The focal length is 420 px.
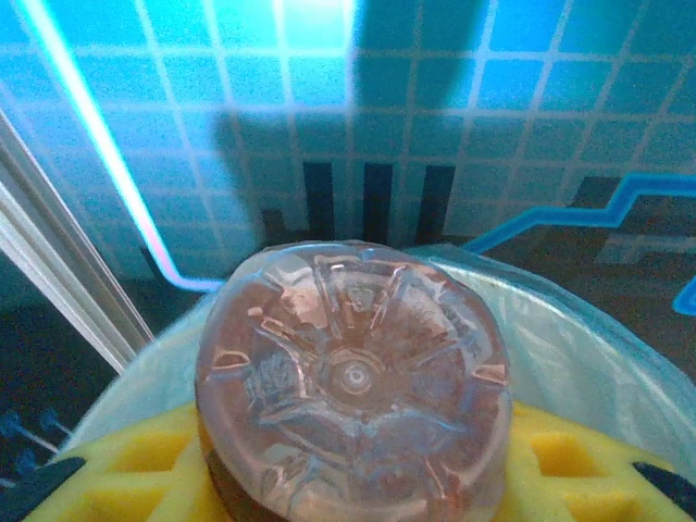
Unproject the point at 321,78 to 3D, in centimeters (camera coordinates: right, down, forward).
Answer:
(-1.6, -10.8, 25.0)

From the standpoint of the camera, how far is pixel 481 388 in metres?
0.067

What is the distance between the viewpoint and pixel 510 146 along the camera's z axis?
275 millimetres

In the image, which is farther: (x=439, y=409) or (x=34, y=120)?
(x=34, y=120)

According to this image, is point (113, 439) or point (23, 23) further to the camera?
point (23, 23)

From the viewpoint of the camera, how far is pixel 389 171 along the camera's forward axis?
0.297 metres

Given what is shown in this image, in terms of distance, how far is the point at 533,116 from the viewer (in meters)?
0.259

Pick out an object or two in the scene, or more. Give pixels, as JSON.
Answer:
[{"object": "brownish clear bottle", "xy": [353, 375]}]

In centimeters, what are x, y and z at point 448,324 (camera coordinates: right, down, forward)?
(1.7, 1.1, 7.3)

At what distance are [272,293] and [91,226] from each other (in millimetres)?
352

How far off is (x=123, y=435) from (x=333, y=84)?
9.01 inches

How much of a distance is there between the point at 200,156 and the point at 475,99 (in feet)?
0.615

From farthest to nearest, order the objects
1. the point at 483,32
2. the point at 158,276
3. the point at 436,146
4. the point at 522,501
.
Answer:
the point at 158,276 → the point at 436,146 → the point at 483,32 → the point at 522,501

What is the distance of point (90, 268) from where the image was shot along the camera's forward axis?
0.379 metres

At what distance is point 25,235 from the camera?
321 mm

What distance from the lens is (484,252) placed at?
350 mm

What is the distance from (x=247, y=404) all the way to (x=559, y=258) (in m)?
0.343

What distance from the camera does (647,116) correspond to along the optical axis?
25.3 cm
